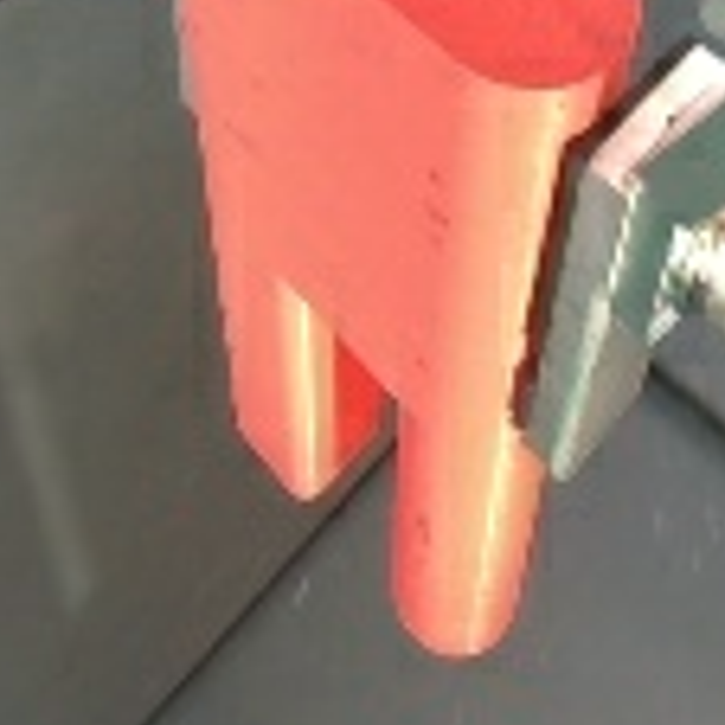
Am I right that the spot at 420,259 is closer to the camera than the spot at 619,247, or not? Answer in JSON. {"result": false}
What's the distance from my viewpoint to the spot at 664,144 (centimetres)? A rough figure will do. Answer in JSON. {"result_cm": 11}
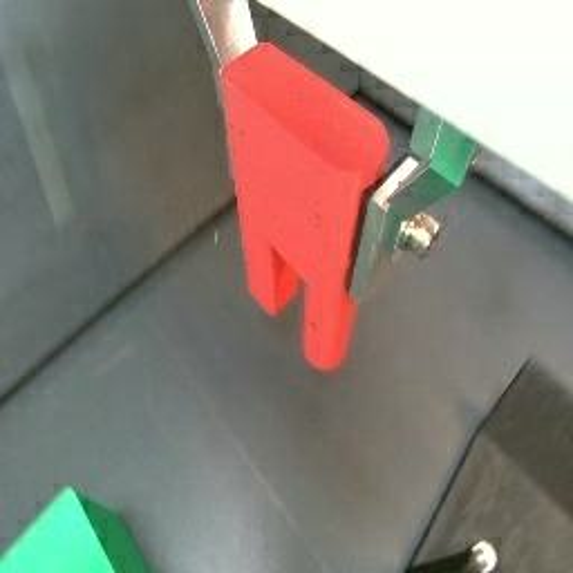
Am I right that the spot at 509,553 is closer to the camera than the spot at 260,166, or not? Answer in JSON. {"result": false}
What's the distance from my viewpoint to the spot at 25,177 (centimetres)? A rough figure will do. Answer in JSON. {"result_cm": 21}
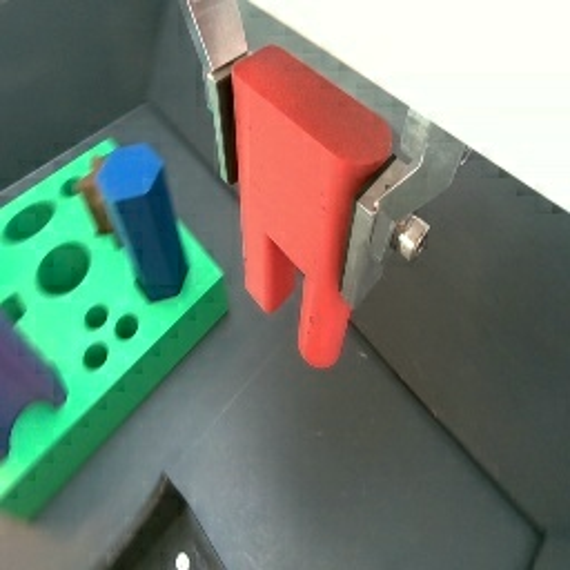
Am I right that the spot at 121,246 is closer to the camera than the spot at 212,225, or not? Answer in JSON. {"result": true}
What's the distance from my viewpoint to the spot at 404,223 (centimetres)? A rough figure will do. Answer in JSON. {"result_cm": 11}
